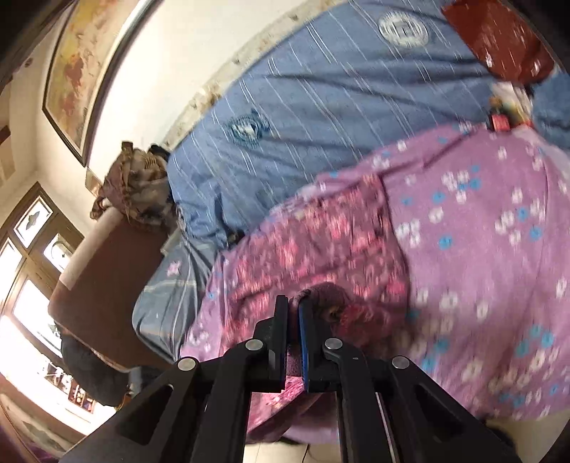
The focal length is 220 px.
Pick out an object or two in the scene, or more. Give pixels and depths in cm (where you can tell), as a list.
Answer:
- blue striped quilt (338, 118): 47.1 cm
- dark red packet (499, 39)
- lilac bedsheet (481, 232)
- small bottle (499, 119)

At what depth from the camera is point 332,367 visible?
7.0 cm

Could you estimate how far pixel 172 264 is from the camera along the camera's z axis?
77.9 centimetres

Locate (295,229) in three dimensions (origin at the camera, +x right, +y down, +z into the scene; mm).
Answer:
(13, -34, 498)

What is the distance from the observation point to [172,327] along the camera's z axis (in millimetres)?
577

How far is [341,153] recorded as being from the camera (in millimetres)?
517

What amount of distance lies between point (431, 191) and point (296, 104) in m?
0.399

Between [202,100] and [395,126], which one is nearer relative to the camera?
[395,126]

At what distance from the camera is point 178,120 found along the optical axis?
2.784 feet

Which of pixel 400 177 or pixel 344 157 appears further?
pixel 344 157

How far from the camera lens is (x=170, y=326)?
1.899 ft

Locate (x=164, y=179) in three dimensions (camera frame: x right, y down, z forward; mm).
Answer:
(-571, -298, 859)

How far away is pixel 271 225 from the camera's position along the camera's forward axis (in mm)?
660

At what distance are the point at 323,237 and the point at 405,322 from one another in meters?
0.228

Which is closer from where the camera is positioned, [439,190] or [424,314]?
[424,314]

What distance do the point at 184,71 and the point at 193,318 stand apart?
101.9 cm

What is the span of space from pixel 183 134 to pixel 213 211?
51.1 centimetres

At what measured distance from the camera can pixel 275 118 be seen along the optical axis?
0.535 meters
